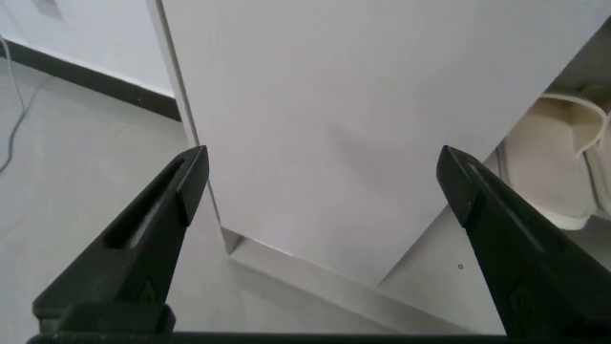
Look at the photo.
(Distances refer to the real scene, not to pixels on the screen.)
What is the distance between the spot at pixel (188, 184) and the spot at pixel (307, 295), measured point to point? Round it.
56 cm

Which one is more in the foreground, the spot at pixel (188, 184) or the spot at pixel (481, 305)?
the spot at pixel (188, 184)

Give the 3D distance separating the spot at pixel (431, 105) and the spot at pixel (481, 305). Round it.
40 cm

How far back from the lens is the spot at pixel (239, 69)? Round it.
26 cm

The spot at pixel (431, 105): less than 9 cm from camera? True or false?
false

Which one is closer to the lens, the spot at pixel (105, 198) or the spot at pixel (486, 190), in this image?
the spot at pixel (486, 190)

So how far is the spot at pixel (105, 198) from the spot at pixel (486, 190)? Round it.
78 cm

